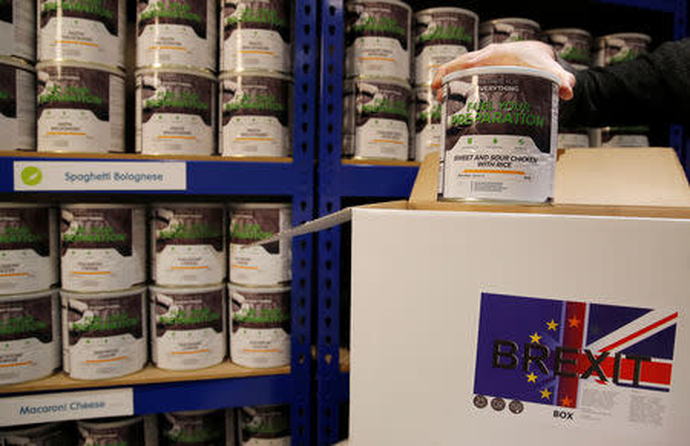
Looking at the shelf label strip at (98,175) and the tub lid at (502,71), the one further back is the shelf label strip.
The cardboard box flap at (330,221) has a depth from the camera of 67 cm.
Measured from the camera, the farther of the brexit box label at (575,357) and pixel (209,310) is pixel (209,310).
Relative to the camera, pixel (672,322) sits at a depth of 51 cm.
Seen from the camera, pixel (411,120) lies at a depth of 113 cm.
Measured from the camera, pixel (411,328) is 59 cm away.
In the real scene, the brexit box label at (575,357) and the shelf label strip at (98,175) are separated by 86 cm, point to point.
